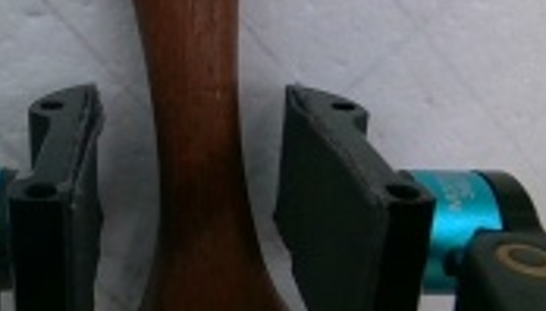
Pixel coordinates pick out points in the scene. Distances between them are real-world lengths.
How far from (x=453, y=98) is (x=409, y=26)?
0.01m

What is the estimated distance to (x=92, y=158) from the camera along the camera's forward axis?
80mm

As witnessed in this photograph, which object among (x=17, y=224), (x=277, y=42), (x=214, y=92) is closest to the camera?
(x=17, y=224)

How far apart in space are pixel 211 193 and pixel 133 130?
2.4cm

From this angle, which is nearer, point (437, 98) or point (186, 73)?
point (186, 73)

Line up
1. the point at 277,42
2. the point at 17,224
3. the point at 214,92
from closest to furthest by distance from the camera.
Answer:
the point at 17,224 < the point at 214,92 < the point at 277,42

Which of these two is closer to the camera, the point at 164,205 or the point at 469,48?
the point at 164,205

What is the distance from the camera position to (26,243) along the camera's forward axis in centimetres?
6.4

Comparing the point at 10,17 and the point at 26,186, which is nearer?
the point at 26,186

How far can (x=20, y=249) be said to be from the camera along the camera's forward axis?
64 millimetres

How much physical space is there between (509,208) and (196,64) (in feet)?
0.12

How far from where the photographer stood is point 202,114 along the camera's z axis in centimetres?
8.4

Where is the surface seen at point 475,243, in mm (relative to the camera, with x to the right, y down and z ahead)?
(20, 9, 75)

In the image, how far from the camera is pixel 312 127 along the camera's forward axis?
0.08m

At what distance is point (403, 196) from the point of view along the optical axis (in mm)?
73

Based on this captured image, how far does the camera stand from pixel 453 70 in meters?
0.11

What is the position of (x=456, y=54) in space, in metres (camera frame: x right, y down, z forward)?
(0.027, -0.016, 0.111)

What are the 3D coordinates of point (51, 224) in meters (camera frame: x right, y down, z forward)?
(-0.021, 0.007, 0.064)

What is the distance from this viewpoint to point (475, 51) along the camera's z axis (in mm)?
112

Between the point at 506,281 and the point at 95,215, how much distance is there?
45 mm

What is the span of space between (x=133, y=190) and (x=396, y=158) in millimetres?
42

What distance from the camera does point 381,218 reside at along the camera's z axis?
0.07 meters
